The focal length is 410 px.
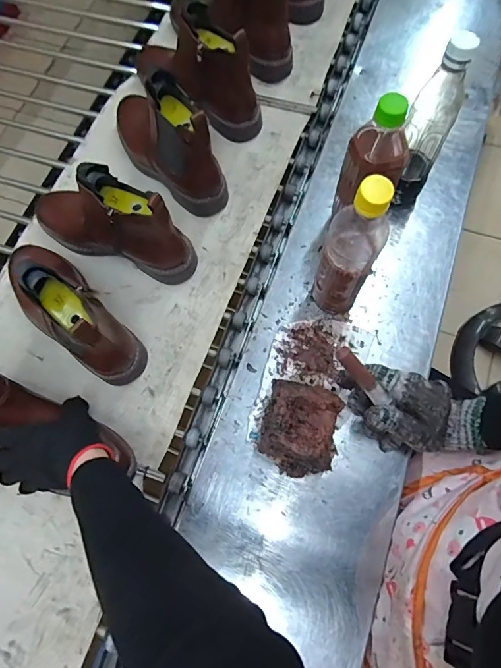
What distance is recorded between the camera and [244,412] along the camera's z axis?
0.503 meters

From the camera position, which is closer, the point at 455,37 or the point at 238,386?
the point at 238,386

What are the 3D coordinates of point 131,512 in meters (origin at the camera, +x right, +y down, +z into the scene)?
(-0.099, 0.149, 0.340)

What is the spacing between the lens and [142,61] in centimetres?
71.9

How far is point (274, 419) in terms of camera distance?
0.418 meters

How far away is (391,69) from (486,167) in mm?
1083

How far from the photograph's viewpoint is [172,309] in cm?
58.4

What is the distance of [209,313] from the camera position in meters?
0.578

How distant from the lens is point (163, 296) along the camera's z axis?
23.31 inches

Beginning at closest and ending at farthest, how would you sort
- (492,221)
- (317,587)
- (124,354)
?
(317,587), (124,354), (492,221)

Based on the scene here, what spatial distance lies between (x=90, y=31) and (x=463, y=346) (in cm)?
125.8

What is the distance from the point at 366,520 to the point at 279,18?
730mm

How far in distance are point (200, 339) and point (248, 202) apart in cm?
23.3

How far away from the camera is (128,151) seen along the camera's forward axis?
65.5 cm

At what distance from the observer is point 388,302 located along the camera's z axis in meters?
0.545

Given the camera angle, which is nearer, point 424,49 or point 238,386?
point 238,386

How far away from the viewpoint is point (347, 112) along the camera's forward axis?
667 mm

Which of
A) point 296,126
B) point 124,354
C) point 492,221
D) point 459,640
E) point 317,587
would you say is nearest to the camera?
point 459,640

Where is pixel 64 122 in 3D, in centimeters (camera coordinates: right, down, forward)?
(-33.0, -37.4, 72.2)

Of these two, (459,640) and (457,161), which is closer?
(459,640)

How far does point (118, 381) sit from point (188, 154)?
31.2 cm

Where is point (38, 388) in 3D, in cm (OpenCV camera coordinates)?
(-28.7, 7.4, 55.3)

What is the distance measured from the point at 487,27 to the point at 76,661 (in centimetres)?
116.0
